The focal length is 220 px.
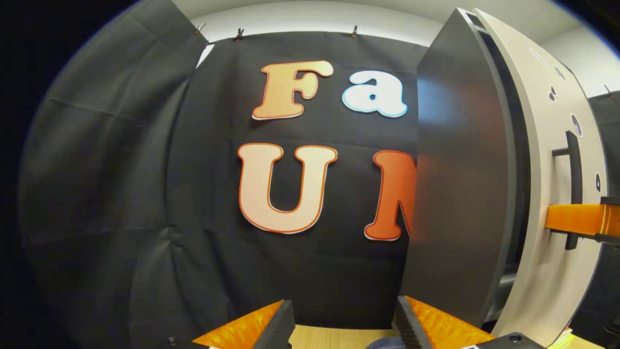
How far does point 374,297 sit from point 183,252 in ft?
2.25

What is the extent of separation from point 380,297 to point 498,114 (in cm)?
65.7

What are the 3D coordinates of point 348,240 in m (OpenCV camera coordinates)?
(0.113, 0.222, 0.613)

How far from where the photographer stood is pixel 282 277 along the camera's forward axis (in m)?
0.63

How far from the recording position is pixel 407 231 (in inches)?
23.20

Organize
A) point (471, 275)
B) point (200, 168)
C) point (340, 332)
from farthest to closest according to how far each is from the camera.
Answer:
point (200, 168) > point (340, 332) > point (471, 275)

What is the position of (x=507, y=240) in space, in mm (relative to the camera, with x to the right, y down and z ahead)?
(223, 77, 162)

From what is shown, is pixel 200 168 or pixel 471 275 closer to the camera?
pixel 471 275

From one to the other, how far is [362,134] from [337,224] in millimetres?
333

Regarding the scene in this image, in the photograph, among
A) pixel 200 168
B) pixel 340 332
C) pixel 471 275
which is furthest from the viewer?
pixel 200 168

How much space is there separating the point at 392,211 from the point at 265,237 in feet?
1.33

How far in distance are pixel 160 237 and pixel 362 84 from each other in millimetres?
946

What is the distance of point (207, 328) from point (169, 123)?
0.93 m

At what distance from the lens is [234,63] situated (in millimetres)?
813

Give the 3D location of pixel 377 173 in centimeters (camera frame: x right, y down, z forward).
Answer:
(20.3, -0.6, 64.2)

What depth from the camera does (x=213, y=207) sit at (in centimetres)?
71.8

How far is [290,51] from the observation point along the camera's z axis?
815 millimetres

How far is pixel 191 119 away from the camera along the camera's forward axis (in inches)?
29.64

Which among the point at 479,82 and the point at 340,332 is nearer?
the point at 479,82

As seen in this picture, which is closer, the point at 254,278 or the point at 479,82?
the point at 479,82

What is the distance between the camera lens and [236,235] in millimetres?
681

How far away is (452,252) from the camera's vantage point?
0.27 m

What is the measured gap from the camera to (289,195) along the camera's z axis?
666 mm
